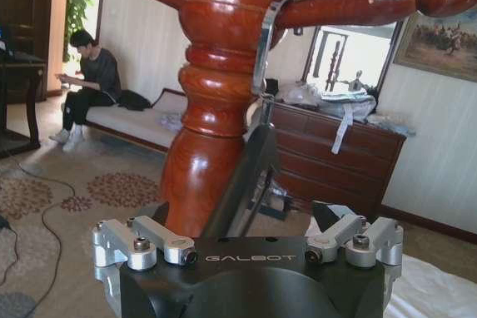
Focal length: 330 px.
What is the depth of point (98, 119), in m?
3.204
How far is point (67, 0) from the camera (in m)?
4.540
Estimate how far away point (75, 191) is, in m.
2.470
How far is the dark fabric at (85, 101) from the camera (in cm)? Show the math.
Actual span ≈ 42.8 cm
Edge pixels: (63, 116), (101, 91)
Span in pixels = √((101 − 63)² + (116 − 91)²) = 45 px
Depth = focal length × actual span / span in pixels = 330 × 42.8 / 45 = 313.9 cm
